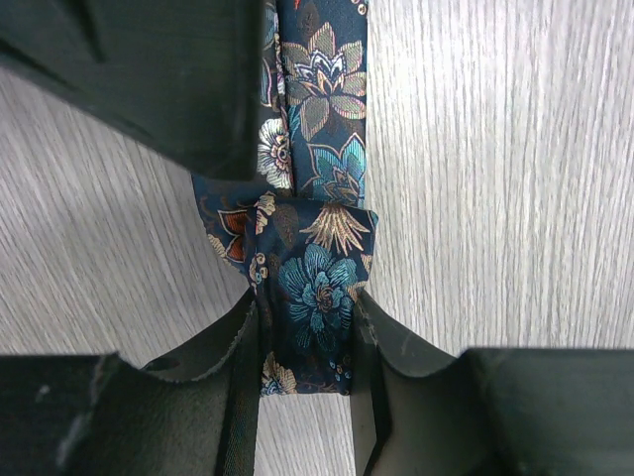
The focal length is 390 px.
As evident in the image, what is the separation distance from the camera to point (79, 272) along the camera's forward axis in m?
0.15

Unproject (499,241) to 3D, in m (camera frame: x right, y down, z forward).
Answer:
(0.072, 0.001, 0.153)

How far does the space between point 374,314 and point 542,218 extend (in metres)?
0.09

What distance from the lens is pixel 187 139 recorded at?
0.222ft

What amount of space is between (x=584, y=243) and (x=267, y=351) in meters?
0.14

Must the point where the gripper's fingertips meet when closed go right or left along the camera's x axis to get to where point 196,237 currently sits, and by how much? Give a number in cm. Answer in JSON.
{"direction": "left", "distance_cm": 4.2}

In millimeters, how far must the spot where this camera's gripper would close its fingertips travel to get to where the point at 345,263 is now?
40

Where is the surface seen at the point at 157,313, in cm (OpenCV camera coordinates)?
(-6.6, 3.0, 15.9)

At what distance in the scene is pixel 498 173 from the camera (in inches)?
5.56

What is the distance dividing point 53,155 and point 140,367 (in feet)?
0.43

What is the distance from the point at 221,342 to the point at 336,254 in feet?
0.14

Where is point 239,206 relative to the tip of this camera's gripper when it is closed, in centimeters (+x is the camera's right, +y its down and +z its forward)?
(-2.3, -2.9, -2.1)

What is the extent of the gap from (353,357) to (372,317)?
0.03m

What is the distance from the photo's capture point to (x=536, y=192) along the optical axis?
14.6cm

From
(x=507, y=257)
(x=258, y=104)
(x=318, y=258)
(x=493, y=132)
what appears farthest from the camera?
(x=507, y=257)

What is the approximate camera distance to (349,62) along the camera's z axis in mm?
116

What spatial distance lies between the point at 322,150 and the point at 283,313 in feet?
0.17

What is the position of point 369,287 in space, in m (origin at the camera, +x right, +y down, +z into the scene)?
(0.021, 0.019, 0.158)

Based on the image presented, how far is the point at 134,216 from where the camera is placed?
0.465 feet

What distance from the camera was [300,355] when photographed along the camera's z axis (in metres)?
0.11

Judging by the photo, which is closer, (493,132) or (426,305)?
(493,132)

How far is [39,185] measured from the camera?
0.14 metres

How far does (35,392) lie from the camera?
0.03m

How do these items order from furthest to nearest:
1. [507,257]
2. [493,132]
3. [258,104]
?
1. [507,257]
2. [493,132]
3. [258,104]

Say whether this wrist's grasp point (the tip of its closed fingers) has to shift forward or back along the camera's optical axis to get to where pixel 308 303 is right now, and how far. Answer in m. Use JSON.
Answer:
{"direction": "back", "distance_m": 0.039}

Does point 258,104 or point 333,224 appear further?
point 333,224

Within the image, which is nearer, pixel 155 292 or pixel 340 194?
pixel 340 194
